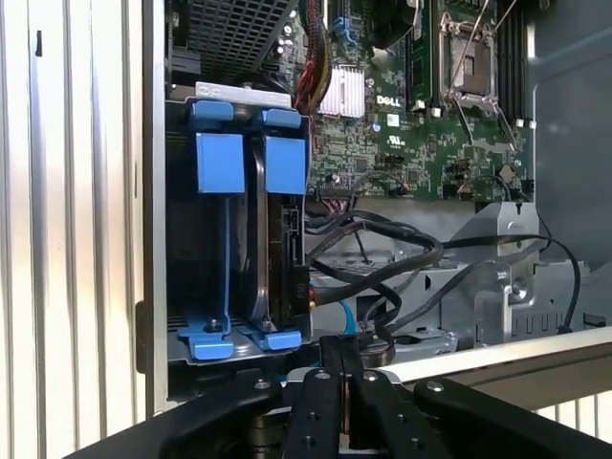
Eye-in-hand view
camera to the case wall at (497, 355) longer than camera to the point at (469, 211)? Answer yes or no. no
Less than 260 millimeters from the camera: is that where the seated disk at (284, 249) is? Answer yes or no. yes
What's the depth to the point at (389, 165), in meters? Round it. roughly 0.36 meters
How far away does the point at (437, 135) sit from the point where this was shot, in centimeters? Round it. roughly 38 centimeters
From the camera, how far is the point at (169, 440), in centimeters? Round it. roughly 9 centimeters
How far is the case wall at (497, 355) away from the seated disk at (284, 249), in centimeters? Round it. roughly 14 centimeters
